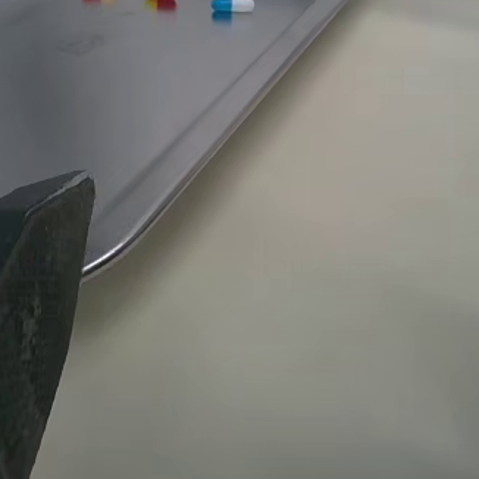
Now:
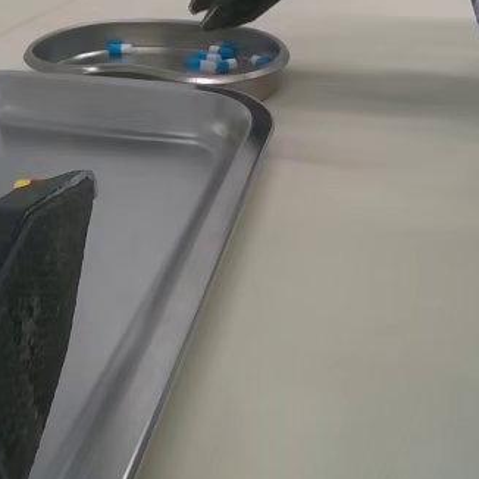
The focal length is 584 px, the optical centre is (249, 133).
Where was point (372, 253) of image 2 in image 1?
[443, 73]
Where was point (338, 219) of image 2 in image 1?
[419, 47]
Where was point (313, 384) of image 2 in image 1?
[371, 142]
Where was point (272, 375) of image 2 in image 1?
[338, 132]
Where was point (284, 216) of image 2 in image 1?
[370, 39]
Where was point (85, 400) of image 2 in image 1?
[190, 122]
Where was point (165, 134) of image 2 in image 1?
out of view
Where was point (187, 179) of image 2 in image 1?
[290, 4]
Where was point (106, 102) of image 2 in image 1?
out of view
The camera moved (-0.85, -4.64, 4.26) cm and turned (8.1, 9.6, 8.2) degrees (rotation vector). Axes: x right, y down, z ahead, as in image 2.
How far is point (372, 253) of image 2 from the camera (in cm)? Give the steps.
In image 1: (443, 73)
Lens distortion: small
Corrected for the turn = (443, 73) rotated by (-8.1, -9.6, -8.2) degrees = (334, 137)
Disparity in y = 137 - 253 = -116 px
Pixels from centre = 137 - 133 = 4 px
Depth = (focal length * move down - pixels from centre * move ahead) / disparity = (584 * (-4.64) - 4 * 4.26) / (-116) = (-2709.76 - 17.04) / (-116) = -2726.8 / (-116) = 23.5 cm
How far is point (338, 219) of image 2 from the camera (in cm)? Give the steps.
In image 1: (419, 47)
Lens distortion: small
Corrected for the turn = (419, 47) rotated by (-8.1, -9.6, -8.2) degrees = (308, 116)
Disparity in y = 116 - 219 = -103 px
Pixels from centre = 116 - 133 = -17 px
Depth = (focal length * move down - pixels from centre * move ahead) / disparity = (584 * (-4.64) - (-17) * 4.26) / (-103) = (-2709.76 - (-72.42)) / (-103) = -2637.34 / (-103) = 25.6 cm
